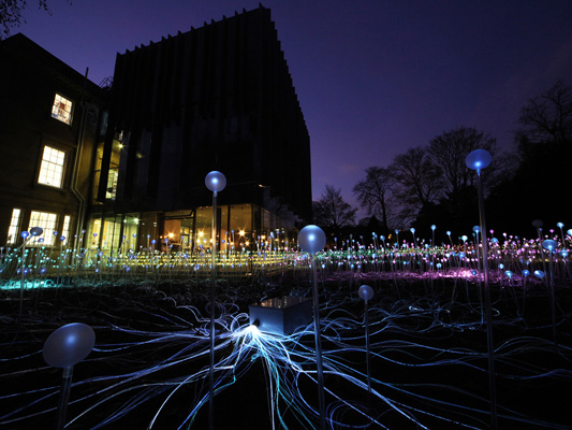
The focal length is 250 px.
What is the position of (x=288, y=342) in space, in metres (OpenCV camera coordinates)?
(0.02, 1.22, 2.35)

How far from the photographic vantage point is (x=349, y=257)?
23.1 ft

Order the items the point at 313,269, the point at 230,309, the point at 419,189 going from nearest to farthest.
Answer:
the point at 313,269, the point at 230,309, the point at 419,189

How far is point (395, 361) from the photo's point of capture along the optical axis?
1911mm

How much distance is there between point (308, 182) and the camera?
1872 centimetres

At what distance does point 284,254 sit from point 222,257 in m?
2.17

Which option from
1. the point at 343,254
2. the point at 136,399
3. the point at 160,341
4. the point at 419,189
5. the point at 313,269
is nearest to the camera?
the point at 313,269

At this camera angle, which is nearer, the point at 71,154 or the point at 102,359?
the point at 102,359

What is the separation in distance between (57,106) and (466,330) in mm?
15970

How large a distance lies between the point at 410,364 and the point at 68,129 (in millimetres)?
15348

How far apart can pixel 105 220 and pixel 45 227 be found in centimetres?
213

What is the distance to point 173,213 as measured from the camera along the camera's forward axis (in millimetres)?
10533

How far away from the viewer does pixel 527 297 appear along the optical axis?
414 cm

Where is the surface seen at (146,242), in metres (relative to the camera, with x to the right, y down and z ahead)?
(-6.21, 1.23, 10.79)

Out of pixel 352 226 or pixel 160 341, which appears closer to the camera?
pixel 160 341

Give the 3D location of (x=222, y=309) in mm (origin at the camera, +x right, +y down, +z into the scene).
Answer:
(-924, 1372, 3561)

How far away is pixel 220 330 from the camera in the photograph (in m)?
2.75

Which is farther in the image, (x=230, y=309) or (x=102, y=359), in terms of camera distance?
(x=230, y=309)

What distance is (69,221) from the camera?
36.8 feet

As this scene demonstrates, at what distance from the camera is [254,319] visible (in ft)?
8.60

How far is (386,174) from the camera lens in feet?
64.4

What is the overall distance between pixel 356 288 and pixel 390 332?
9.41 feet

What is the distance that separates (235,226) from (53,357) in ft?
30.2
